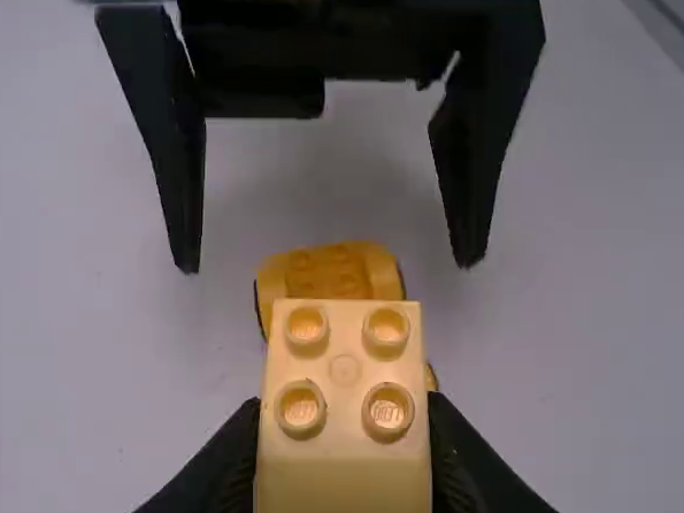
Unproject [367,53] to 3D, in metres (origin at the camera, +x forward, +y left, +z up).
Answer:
(0.159, -0.009, 0.072)

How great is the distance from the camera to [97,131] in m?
0.290

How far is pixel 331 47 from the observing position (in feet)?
0.519

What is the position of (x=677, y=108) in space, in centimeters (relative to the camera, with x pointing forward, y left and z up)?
(28.3, -21.4, 9.4)

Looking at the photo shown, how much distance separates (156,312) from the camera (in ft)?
0.671

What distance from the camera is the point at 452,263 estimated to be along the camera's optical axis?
215 mm

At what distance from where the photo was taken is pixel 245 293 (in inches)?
8.23

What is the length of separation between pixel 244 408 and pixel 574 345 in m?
0.155

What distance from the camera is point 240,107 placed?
0.597 feet

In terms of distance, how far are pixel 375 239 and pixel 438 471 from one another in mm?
155

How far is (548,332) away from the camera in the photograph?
0.191 meters

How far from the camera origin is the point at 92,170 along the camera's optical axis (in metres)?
0.266

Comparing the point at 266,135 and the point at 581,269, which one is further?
the point at 266,135

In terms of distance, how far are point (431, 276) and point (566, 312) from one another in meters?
0.060

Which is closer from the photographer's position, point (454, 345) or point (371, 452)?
point (371, 452)

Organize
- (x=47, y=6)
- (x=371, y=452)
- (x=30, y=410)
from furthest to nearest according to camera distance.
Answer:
(x=47, y=6) > (x=30, y=410) > (x=371, y=452)

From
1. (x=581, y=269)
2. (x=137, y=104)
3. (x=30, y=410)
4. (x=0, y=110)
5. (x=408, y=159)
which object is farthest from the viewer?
(x=0, y=110)

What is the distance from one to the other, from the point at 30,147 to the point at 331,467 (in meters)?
0.301

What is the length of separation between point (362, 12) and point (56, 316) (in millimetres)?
185

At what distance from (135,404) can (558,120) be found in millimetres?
281

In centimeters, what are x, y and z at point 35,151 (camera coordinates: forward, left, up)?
(27.9, 19.2, 6.6)

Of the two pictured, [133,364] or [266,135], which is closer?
[133,364]

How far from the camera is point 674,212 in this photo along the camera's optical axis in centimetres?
23.0
